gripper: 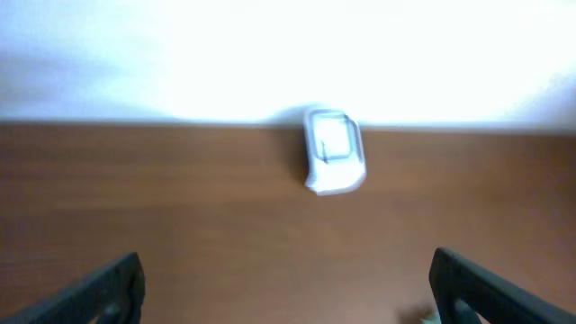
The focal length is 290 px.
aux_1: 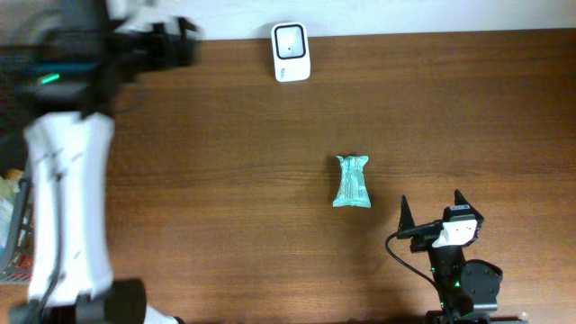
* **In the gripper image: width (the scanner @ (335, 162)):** 10.1 cm
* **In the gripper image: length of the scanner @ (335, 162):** 15.2 cm
